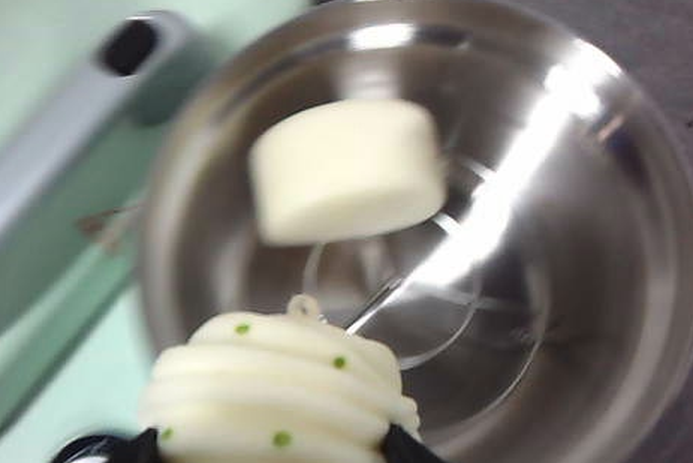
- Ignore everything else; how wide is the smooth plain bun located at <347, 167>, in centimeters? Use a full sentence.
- Width-wise, the smooth plain bun located at <347, 167> comes in at 4.5 centimeters.
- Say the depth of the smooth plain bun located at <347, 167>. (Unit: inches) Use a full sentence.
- Measured from the camera, the smooth plain bun located at <347, 167> is 8.2 inches away.
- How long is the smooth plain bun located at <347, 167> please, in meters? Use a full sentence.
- In real life, the smooth plain bun located at <347, 167> is about 0.063 meters long.
